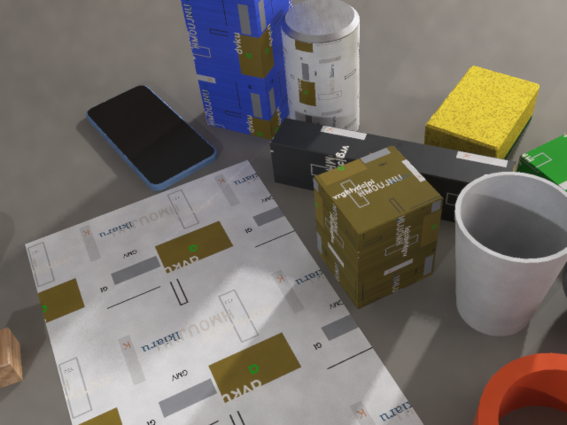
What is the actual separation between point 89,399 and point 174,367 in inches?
2.43

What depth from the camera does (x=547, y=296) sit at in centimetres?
48.6

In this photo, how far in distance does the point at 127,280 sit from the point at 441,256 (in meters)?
0.253

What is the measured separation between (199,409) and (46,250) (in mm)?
209

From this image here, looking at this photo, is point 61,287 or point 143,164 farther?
point 143,164

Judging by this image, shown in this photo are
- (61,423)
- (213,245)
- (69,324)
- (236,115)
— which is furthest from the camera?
(236,115)

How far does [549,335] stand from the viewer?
1.522 feet

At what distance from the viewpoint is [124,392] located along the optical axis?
460 mm

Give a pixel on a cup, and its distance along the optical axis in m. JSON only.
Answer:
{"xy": [510, 230], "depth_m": 0.465}

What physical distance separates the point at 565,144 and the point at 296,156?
22.8cm

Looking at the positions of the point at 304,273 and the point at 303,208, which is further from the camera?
the point at 303,208

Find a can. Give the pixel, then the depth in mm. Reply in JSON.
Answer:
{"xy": [322, 63], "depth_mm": 541}

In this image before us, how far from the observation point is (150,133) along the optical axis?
0.639m

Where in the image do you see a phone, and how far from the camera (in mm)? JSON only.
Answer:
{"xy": [151, 137], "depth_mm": 634}

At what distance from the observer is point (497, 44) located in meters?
0.706

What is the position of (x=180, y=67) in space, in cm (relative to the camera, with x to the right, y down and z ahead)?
(-11.4, -16.1, 72.5)

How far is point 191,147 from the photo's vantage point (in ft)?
2.033

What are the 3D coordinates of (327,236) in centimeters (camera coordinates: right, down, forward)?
(3.3, 1.8, 49.1)

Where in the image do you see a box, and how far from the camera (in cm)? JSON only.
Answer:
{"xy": [376, 225], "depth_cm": 43.1}

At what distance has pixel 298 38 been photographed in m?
0.532

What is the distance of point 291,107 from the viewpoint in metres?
0.600
